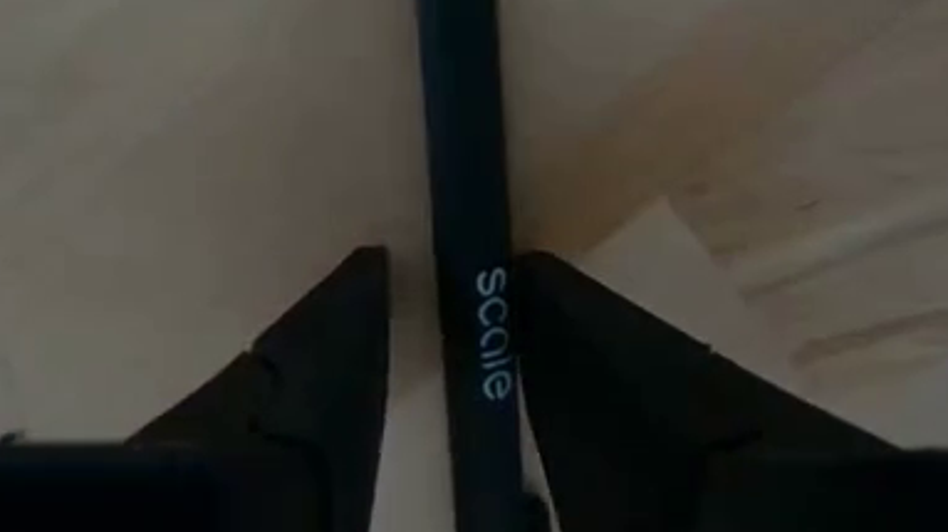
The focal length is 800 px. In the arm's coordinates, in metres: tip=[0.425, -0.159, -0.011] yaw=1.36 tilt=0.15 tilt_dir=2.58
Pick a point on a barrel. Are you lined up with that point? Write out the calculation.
Barrel: pixel (486, 347)
Going straight down, the gripper lands at: (460, 292)
Gap right in the picture ≈ 0.001 m
Gap up in the picture ≈ -0.002 m
Picture right, in the arm's axes = (cos(yaw), sin(yaw)) = (cos(1.36), sin(1.36)) = (0.209, 0.978)
Picture up, in the arm's axes = (-sin(yaw), cos(yaw)) = (-0.978, 0.209)
Move = gap right * picture right + gap up * picture up = 0.001 * (0.209, 0.978) + (-0.002) * (-0.978, 0.209) = (0.002, 0.001) m
Goal = tip + move = (0.425, -0.159) + (0.002, 0.001) = (0.427, -0.158) m
Distance to move = sqrt(0.002^2 + 0.001^2) = 0.002 m
Lined up (within 0.02 m)? 0.002 < 0.02, so yes
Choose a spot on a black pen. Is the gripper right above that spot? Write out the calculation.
Black pen: pixel (454, 124)
Going straight down, the gripper lands at: (460, 292)
Gap right in the picture ≈ -0.003 m
Gap up in the picture ≈ 0.026 m
Picture right, in the arm's axes = (cos(yaw), sin(yaw)) = (cos(1.36), sin(1.36)) = (0.209, 0.978)
Picture up, in the arm's axes = (-sin(yaw), cos(yaw)) = (-0.978, 0.209)
Move = gap right * picture right + gap up * picture up = -0.003 * (0.209, 0.978) + 0.026 * (-0.978, 0.209) = (-0.026, 0.002) m
Goal = tip + move = (0.425, -0.159) + (-0.026, 0.002) = (0.399, -0.157) m
Distance to move = sqrt((-0.026)^2 + 0.002^2) = 0.026 m
Lined up (within 0.02 m)? 0.026 >= 0.02, so no
